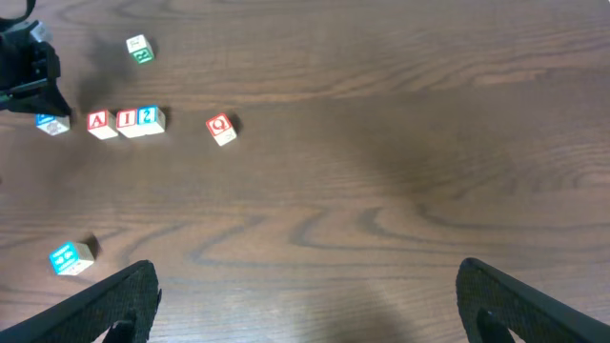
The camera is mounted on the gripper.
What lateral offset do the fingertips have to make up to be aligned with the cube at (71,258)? left by 29.4 cm
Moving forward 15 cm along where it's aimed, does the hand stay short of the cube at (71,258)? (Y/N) Y
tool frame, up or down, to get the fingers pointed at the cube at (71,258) down
